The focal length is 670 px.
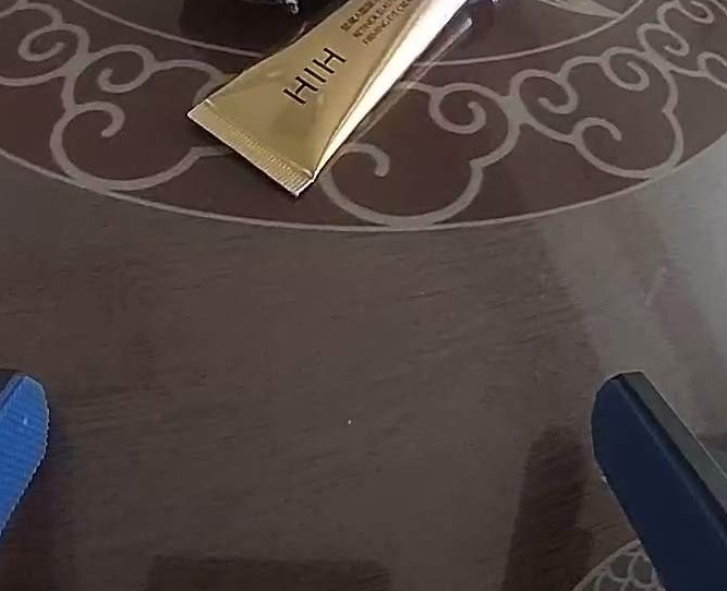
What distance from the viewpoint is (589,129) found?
0.17 meters

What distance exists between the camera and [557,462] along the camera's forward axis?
0.13 metres

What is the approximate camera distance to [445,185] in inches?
6.05

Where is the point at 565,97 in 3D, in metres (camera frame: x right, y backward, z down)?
(0.056, -0.173, -0.053)

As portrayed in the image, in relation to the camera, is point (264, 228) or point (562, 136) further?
point (562, 136)

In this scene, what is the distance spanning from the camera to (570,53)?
182 millimetres

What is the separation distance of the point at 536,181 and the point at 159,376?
0.320ft

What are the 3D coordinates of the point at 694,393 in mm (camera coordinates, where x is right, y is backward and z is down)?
(74, -137, 24)

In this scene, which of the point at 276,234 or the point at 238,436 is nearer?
the point at 238,436

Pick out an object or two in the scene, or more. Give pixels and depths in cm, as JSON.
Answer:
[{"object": "gold cosmetic tube", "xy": [370, 49], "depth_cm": 15.6}, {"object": "dark glossy round table", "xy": [331, 327], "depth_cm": 13.4}]

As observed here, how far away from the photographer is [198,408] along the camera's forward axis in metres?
0.12

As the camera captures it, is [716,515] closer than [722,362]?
Yes

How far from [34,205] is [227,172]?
45 millimetres

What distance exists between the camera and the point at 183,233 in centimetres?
14.0

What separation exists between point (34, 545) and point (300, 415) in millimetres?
56

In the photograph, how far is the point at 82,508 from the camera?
11.1 centimetres

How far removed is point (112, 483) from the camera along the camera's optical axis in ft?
0.37

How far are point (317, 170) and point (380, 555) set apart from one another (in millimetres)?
83
